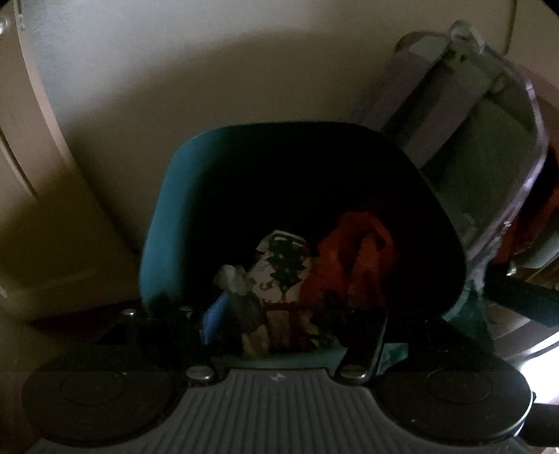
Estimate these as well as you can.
i need the depth for the spot at column 474, row 199
[a] 15.2 cm
[b] 23.6 cm
b

Estimate how far from the lens the spot at column 400, row 48 is.
[a] 28.7 cm
[b] 13.7 cm
[c] 126.8 cm
[d] 60.4 cm
a

How far does the spot at column 487, row 236 lie from the point of view of this shot?
[a] 24.1 cm
[b] 16.1 cm
[c] 36.0 cm
a

Along the viewing direction, how far away is the spot at column 296, row 127?
[a] 15.4 cm
[b] 25.5 cm
[c] 42.1 cm
[d] 69.5 cm
b

Tell me how far into the scene the spot at column 114, row 246 sits, measured from the camera.
[a] 215.9 cm
[b] 114.0 cm
[c] 60.2 cm
c

Is the spot at column 269, row 76 farther from the camera than the spot at column 434, row 147, or is it the other way around?
[a] the spot at column 269, row 76
[b] the spot at column 434, row 147
a

